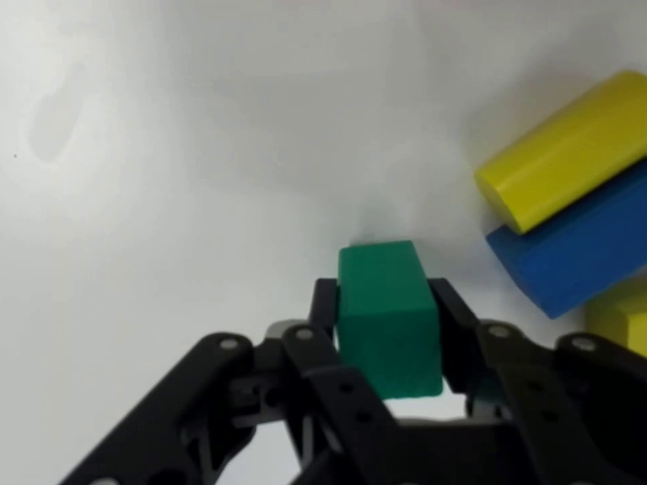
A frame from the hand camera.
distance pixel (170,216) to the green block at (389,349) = 0.108 m
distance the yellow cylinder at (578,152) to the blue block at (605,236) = 0.031 m
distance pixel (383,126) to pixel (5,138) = 0.149 m
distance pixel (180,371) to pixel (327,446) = 0.038 m
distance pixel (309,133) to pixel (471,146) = 0.063 m
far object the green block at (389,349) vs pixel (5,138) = pixel (5,138)
